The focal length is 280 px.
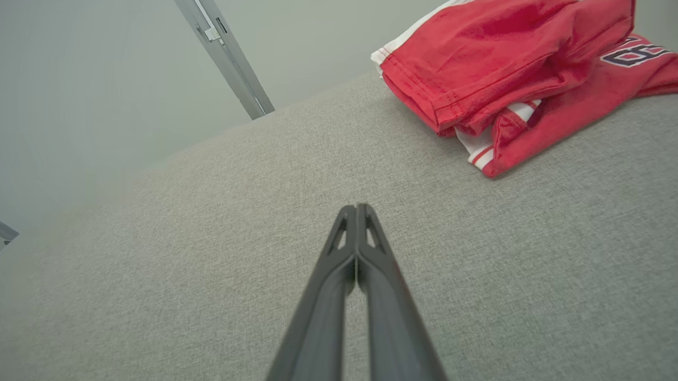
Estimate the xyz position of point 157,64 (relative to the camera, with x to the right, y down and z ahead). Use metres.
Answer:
(-0.444, -0.309, 0.682)

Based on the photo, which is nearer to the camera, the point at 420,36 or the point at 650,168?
the point at 650,168

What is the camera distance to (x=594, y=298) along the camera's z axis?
13.2cm

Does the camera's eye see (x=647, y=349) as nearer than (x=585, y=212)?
Yes

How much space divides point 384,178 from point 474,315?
0.12 m

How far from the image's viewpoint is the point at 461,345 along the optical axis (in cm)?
14.1

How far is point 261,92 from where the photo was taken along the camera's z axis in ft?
2.49

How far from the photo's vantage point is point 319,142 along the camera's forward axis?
1.019 ft

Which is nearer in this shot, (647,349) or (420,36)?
(647,349)

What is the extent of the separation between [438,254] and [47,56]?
3.118 feet

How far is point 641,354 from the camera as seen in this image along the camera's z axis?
0.368 ft

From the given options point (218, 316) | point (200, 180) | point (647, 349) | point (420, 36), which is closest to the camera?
point (647, 349)

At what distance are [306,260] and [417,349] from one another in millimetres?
158

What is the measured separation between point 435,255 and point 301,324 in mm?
134

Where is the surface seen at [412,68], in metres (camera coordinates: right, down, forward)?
(0.070, -0.114, 0.259)

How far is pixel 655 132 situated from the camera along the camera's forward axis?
0.18m

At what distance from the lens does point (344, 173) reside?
0.26m

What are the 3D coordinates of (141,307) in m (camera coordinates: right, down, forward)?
(-0.166, 0.099, 0.235)

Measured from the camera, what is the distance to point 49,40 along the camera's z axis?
61.7cm

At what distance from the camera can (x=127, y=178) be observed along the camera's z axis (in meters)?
0.49

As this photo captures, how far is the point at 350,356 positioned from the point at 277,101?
0.73m

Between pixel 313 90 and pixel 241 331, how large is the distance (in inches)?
26.89

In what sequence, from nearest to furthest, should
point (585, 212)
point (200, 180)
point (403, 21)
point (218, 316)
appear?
point (585, 212)
point (218, 316)
point (200, 180)
point (403, 21)
